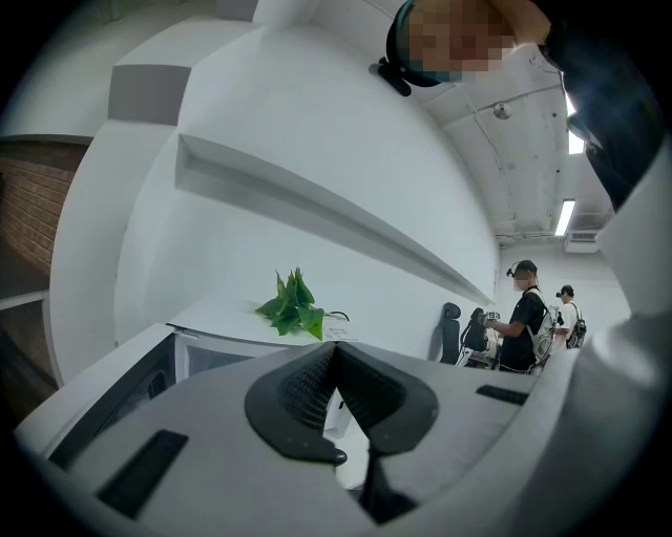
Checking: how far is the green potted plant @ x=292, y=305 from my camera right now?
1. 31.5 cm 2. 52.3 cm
1.
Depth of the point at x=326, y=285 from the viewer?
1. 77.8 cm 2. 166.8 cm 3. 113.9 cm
1.
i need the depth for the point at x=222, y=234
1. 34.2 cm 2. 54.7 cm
2.
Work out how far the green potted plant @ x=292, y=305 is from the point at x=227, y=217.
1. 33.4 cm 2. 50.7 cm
2.
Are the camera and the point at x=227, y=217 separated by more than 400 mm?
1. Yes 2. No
1.
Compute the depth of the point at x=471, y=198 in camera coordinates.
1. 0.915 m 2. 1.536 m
2.
